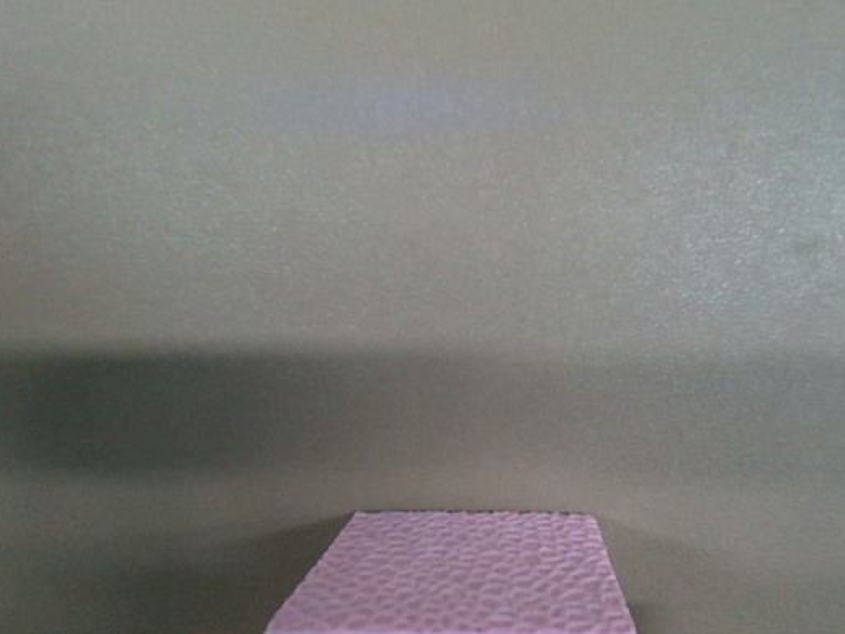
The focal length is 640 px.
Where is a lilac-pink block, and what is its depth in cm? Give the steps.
Position in the image: (458, 620)
Edges: (273, 619), (630, 619)
Apparent span = 630 - 273 = 357 px
Physical span ≈ 5.7 cm
Depth = focal length · physical span / apparent span = 640 · 5.7 / 357 = 10.2 cm
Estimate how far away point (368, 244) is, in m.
0.15
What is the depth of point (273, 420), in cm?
15.5
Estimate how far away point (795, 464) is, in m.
0.16
